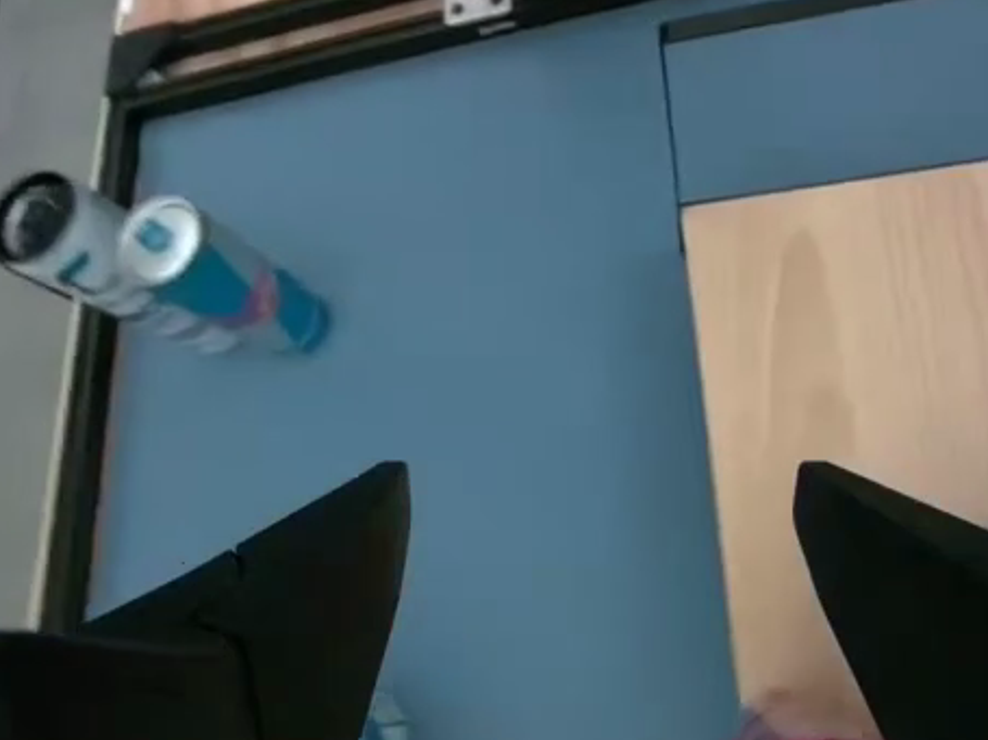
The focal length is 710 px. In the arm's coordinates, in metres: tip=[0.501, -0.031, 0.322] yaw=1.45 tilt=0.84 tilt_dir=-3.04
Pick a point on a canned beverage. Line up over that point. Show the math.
Canned beverage: pixel (57, 224)
Spot straight below the gripper: (694, 651)
Gap right in the picture ≈ -0.306 m
Gap up in the picture ≈ 0.204 m
Picture right, in the arm's axes = (cos(yaw), sin(yaw)) = (cos(1.45), sin(1.45)) = (0.121, 0.993)
Picture up, in the arm's axes = (-sin(yaw), cos(yaw)) = (-0.993, 0.121)
Move = gap right × picture right + gap up × picture up = -0.306 × (0.121, 0.993) + 0.204 × (-0.993, 0.121) = (-0.240, -0.279) m
Target = tip + move = (0.501, -0.031) + (-0.240, -0.279) = (0.261, -0.310) m
Length of the move = √((-0.240)² + (-0.279)²) = 0.368 m
Already lined up (within 0.02 m)? 0.368 ≥ 0.02, so no
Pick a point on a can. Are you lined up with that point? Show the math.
Can: pixel (207, 276)
Spot straight below the gripper: (694, 651)
Gap right in the picture ≈ -0.238 m
Gap up in the picture ≈ 0.185 m
Picture right, in the arm's axes = (cos(yaw), sin(yaw)) = (cos(1.45), sin(1.45)) = (0.121, 0.993)
Picture up, in the arm's axes = (-sin(yaw), cos(yaw)) = (-0.993, 0.121)
Move = gap right × picture right + gap up × picture up = -0.238 × (0.121, 0.993) + 0.185 × (-0.993, 0.121) = (-0.213, -0.214) m
Target = tip + move = (0.501, -0.031) + (-0.213, -0.214) = (0.288, -0.245) m
Length of the move = √((-0.213)² + (-0.214)²) = 0.302 m
Lined up (within 0.02 m)? 0.302 ≥ 0.02, so no
